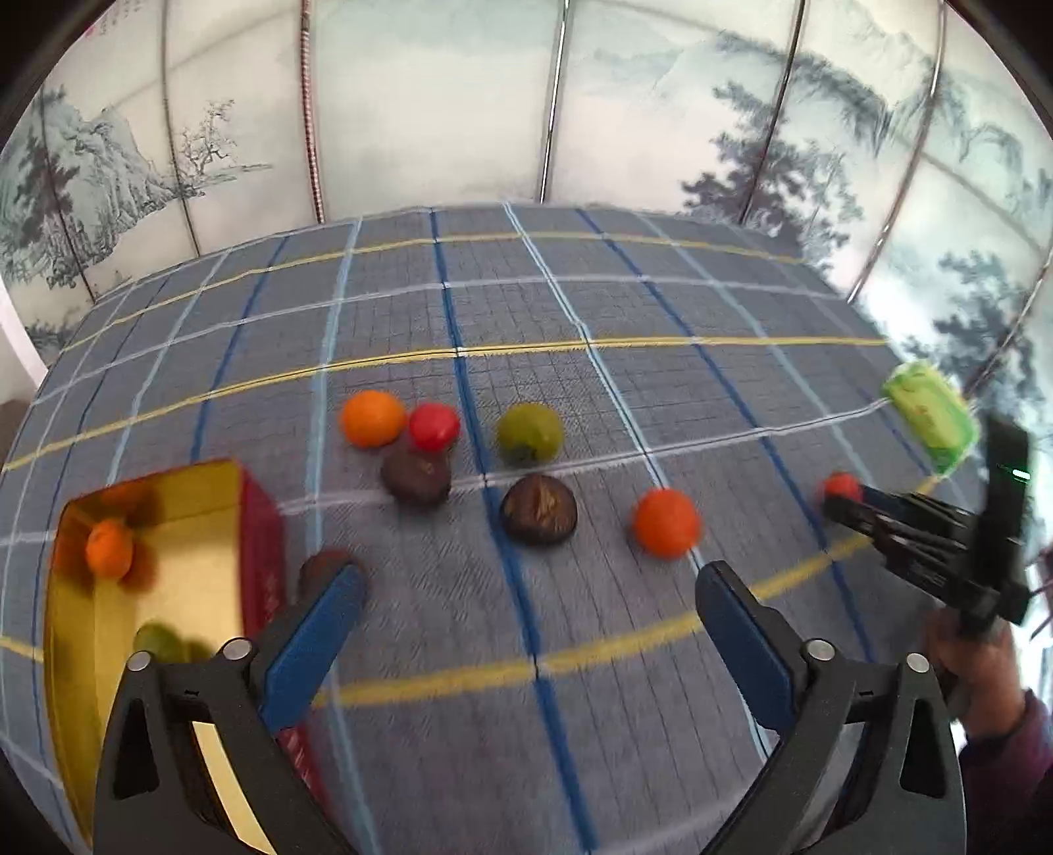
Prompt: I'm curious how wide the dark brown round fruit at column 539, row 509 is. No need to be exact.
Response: 4 centimeters

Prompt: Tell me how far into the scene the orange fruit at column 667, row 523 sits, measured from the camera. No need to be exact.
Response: 19 centimeters

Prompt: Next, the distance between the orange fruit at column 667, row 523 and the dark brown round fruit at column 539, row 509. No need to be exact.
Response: 7 centimeters

